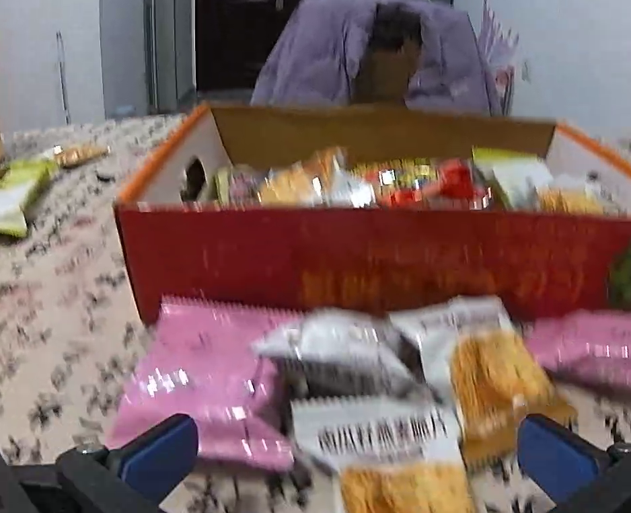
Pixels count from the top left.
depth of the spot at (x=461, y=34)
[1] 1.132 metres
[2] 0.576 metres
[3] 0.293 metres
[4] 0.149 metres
[1]
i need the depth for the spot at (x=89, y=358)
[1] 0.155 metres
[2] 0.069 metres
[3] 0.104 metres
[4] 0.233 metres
[4]
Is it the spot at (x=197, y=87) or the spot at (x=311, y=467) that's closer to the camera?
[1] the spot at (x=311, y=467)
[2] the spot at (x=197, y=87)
[1]
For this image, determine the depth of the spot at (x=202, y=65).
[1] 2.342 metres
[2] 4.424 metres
[2]
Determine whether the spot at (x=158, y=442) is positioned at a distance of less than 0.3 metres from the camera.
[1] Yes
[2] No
[1]
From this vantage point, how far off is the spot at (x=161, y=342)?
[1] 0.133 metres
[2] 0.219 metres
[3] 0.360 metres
[2]
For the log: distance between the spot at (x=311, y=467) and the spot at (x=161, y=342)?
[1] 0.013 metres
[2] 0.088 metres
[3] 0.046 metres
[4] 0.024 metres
[2]
